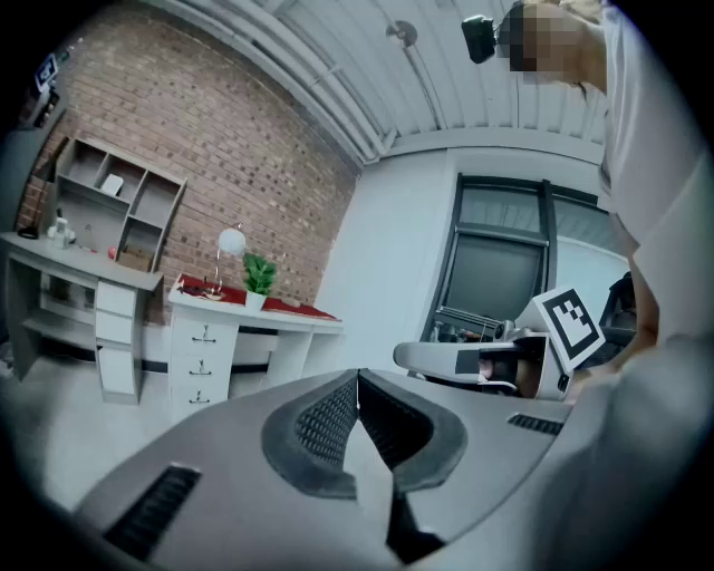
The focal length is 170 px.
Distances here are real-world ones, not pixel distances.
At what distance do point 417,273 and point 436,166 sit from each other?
3.915 ft

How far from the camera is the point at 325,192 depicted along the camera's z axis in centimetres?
161.7

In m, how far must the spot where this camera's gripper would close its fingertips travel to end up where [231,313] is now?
0.866

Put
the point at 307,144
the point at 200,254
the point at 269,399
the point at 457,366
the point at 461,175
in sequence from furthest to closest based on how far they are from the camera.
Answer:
the point at 461,175
the point at 307,144
the point at 200,254
the point at 457,366
the point at 269,399

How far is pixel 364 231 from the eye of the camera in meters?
1.693

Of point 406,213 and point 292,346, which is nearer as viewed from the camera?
point 292,346

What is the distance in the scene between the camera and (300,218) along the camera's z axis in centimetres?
148.5

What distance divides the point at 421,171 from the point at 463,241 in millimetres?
867

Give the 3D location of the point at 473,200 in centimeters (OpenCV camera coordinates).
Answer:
(121.6, -90.1, 142.7)

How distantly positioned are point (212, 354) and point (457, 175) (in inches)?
96.43

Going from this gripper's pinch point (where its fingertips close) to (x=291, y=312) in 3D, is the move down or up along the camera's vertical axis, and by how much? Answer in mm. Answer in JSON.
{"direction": "down", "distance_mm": 121}

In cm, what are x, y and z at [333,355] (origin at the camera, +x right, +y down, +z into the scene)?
(-21.7, 64.3, 151.0)

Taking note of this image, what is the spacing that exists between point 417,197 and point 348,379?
5.739 ft

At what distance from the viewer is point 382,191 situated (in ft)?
5.601

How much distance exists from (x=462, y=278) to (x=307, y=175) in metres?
1.722

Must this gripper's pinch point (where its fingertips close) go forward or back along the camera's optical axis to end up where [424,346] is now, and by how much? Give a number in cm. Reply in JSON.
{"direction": "forward", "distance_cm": 3.1}

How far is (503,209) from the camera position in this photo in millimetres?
1243

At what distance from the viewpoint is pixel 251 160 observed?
0.998 meters

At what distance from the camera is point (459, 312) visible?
1.262m

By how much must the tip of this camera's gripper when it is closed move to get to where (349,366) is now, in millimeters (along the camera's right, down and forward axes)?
(-64, 645, 1286)

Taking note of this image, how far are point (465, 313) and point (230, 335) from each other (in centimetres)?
161.4

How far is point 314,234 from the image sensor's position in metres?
1.645

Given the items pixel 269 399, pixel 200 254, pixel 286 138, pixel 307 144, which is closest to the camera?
pixel 269 399

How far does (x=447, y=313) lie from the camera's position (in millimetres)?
1311

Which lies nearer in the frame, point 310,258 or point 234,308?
point 234,308

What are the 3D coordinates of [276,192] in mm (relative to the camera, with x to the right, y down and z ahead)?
(-675, -800, 1236)

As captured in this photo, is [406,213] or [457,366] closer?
[457,366]
